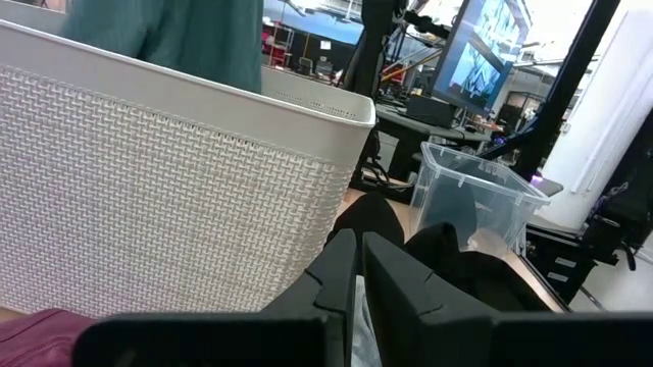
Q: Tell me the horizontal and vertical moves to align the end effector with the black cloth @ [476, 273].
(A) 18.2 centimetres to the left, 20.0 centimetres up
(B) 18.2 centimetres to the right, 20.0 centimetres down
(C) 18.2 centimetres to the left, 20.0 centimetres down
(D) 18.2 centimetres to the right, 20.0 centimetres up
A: B
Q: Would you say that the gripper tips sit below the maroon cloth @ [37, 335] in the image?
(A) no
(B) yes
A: A
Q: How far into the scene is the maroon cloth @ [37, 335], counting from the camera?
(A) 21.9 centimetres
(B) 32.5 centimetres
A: A
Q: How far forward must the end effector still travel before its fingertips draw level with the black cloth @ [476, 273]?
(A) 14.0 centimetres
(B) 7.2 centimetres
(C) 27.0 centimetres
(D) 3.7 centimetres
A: C
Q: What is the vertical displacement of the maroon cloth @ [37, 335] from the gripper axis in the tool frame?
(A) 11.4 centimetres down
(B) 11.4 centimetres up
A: A
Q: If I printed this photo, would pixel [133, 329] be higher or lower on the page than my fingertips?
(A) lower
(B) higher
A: A
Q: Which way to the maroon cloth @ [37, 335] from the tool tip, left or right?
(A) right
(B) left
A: B
